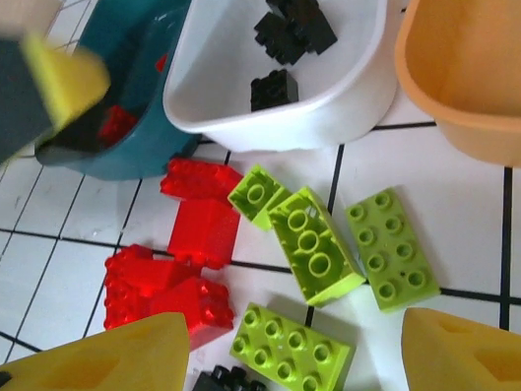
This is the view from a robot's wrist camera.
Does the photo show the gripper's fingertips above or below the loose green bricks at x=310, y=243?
below
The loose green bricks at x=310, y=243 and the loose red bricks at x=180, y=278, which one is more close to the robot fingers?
the loose green bricks
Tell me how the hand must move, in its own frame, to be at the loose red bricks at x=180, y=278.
left 7.3 cm, down 9.9 cm, forward 14.0 cm
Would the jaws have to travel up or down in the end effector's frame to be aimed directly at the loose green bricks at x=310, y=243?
down
